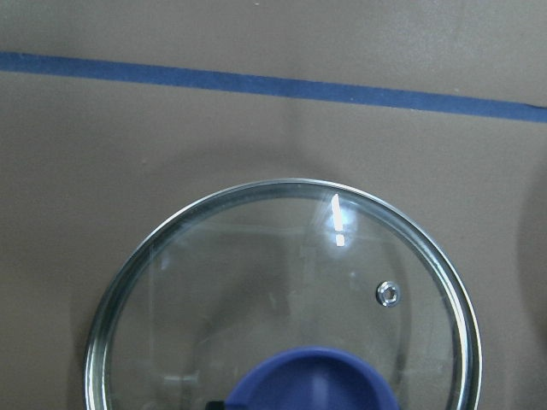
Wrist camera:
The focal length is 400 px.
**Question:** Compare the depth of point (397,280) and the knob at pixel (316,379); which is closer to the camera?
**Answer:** It's the knob at pixel (316,379).

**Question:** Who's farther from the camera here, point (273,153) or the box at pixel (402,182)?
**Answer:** I can't tell, because I don't see any box.

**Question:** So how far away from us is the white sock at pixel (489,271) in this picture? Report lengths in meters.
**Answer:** I can't answer that: there isn't a white sock in the photo.

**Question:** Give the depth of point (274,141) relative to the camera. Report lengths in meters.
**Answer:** Somewhere near 0.211 meters.

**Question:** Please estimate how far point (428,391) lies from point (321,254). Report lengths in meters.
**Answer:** They're about 0.091 meters apart.

